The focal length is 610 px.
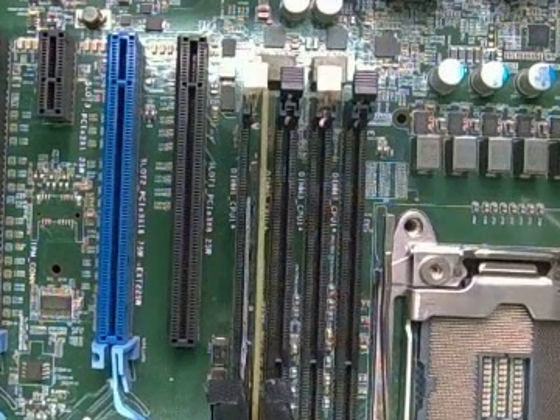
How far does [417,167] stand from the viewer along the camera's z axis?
182 mm

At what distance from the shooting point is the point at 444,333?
0.608ft

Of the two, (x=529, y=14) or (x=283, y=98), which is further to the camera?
(x=529, y=14)

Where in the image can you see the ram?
(263, 268)

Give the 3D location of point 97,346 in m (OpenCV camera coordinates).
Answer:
(-0.052, 0.038, 0.169)

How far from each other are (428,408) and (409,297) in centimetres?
3.3

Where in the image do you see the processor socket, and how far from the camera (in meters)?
(515, 389), 0.189 meters

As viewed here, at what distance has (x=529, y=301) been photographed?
18.5 centimetres

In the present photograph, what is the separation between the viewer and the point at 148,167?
7.20 inches

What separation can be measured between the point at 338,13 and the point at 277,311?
0.09m

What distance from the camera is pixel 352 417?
0.18m

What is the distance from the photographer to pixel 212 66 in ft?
0.61

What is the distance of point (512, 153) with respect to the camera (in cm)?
18.9

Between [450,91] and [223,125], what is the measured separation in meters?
0.07

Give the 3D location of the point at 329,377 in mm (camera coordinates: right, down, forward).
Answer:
(14, 50, 184)

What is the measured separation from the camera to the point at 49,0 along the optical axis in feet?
0.60

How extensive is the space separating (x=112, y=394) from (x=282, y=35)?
0.382ft
